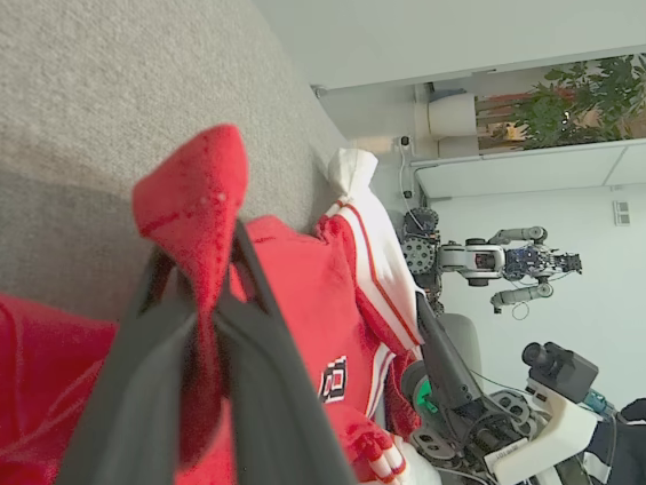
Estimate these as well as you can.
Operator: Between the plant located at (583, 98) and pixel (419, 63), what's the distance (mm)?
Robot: 3145 millimeters
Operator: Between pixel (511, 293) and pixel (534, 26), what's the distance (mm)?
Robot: 2265 millimeters
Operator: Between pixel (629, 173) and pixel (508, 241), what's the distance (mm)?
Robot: 591 millimeters
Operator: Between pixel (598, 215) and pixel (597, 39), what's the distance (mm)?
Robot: 2399 millimeters
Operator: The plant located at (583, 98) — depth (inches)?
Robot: 142.2 inches
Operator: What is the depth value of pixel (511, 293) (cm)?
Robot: 287.1 centimeters
